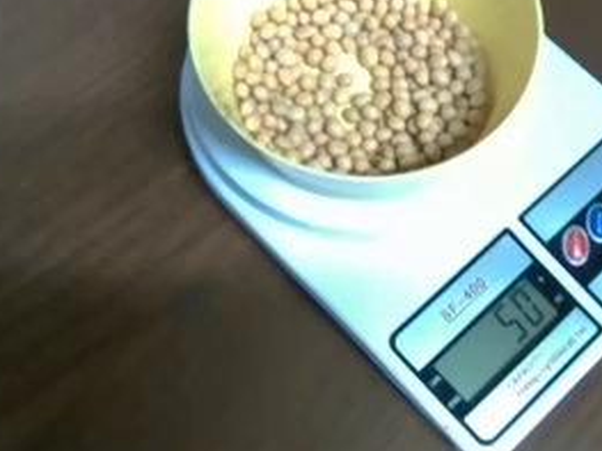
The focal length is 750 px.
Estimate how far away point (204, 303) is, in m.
0.301
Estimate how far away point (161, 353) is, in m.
0.294
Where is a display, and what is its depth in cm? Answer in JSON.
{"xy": [509, 328], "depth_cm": 28.6}
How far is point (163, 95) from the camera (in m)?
0.330
